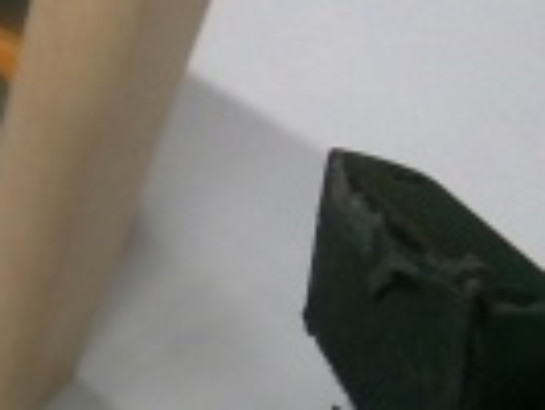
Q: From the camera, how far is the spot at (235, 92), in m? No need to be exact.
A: 0.25m
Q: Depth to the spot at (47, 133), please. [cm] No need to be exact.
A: 14cm
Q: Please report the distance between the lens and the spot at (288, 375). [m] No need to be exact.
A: 0.21m
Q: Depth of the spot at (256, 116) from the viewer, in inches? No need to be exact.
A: 10in
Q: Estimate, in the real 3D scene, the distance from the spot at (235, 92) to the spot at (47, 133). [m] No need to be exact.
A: 0.12m
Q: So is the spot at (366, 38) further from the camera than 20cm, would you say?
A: Yes
